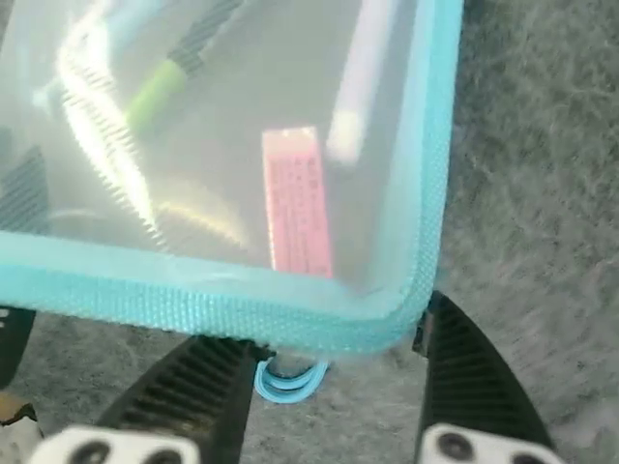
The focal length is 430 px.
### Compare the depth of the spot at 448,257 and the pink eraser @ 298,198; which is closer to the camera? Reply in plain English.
Between the spot at 448,257 and the pink eraser @ 298,198, the one more in the foreground is the pink eraser @ 298,198.

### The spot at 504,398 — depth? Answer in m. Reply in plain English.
From the lens, the spot at 504,398 is about 0.088 metres away.

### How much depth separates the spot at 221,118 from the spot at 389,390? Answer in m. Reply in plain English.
The additional distance from the camera to the spot at 389,390, beyond the spot at 221,118, is 0.060 metres.

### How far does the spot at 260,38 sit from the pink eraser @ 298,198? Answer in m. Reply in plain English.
Measured point to point, the pink eraser @ 298,198 and the spot at 260,38 are 0.068 metres apart.

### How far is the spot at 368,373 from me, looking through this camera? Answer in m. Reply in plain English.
Judging by eye, the spot at 368,373 is 0.238 metres from the camera.

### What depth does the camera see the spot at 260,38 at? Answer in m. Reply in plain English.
In this image, the depth of the spot at 260,38 is roughly 0.179 metres.

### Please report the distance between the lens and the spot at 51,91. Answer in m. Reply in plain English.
From the lens, the spot at 51,91 is about 0.179 metres away.

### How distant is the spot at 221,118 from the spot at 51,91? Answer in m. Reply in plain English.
The segment joining the spot at 51,91 and the spot at 221,118 has a length of 0.071 metres.

